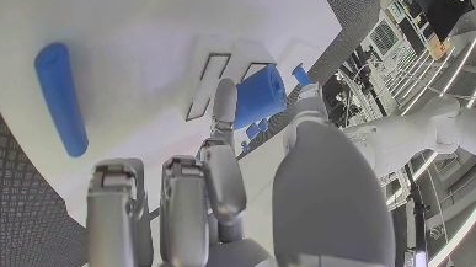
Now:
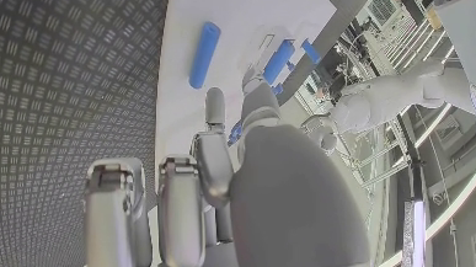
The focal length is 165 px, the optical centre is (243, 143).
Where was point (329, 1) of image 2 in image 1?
[332, 17]
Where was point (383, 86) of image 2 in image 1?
[391, 129]
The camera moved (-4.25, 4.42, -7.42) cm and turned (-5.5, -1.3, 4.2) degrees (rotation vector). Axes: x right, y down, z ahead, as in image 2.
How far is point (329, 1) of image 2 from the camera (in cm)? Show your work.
In image 1: (332, 17)
Lens distortion: too large to triangulate
Depth by eye ~ 24.8 cm
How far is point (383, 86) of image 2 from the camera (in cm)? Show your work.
In image 1: (391, 129)
Lens distortion: too large to triangulate
Depth by eye ~ 35.8 cm
